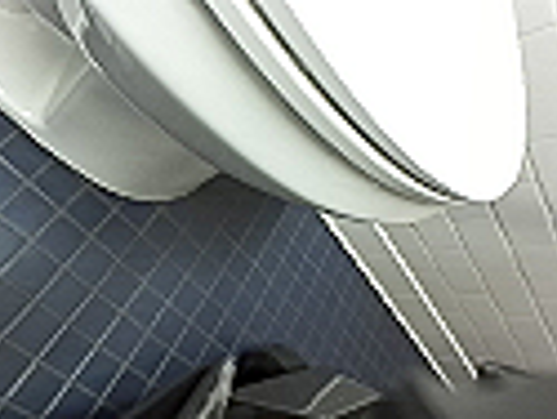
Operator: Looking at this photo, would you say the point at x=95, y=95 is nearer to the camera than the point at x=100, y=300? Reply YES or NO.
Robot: YES
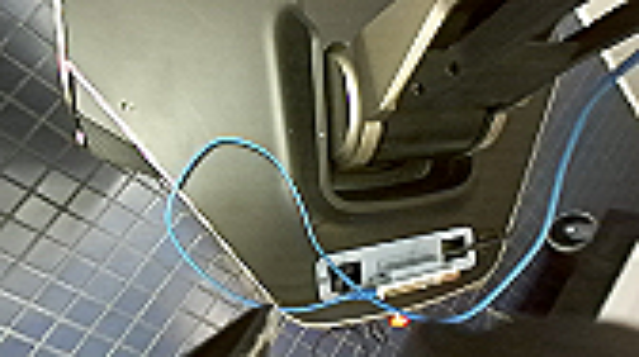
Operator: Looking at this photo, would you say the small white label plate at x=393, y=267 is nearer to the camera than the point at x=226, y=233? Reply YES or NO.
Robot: NO
